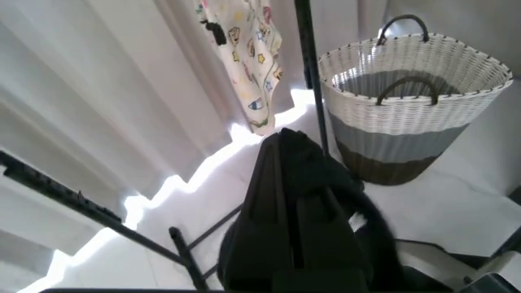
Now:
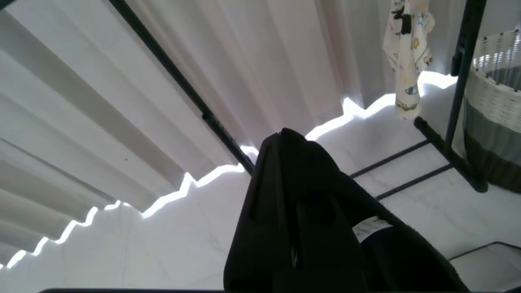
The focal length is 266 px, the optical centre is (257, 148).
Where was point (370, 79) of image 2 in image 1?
hidden
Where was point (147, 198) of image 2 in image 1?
out of view
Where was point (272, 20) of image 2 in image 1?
[122, 51]
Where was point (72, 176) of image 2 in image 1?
out of view
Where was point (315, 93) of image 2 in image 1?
[195, 123]
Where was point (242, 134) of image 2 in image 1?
[121, 183]
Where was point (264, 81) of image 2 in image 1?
[132, 118]
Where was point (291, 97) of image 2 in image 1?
[169, 131]
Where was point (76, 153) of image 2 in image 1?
out of view
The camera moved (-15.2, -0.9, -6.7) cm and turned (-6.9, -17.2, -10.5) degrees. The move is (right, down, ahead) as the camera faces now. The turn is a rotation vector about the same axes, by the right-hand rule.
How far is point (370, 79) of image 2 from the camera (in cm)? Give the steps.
Same point in image 1: hidden, so can't triangulate
Depth: about 125.3 cm
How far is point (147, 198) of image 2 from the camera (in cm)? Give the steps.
Same point in image 1: out of view, so can't triangulate
Depth: about 150.0 cm
